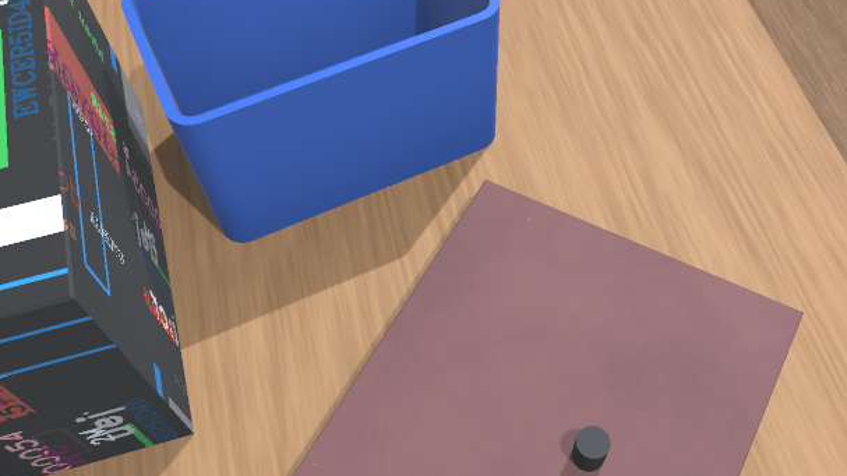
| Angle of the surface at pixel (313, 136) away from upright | 0° |
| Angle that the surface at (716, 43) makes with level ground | 0° |
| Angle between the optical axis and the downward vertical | 34° |
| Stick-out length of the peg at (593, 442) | 1.2 centimeters |
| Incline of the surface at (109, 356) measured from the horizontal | 90° |
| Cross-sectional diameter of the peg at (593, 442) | 1.0 centimeters |
